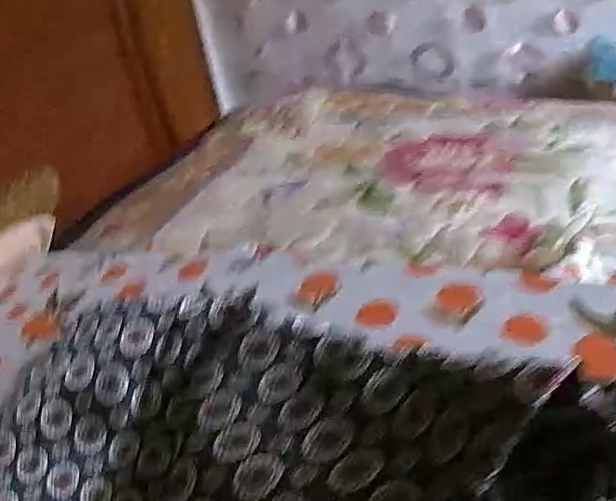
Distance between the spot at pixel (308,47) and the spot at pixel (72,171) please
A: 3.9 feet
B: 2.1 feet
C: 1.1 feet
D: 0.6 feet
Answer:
A
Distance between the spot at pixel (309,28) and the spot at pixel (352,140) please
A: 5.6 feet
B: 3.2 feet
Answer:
B
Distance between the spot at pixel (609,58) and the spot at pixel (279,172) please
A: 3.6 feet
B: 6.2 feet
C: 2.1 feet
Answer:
A
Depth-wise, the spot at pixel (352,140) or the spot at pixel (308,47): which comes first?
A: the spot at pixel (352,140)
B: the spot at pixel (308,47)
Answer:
A
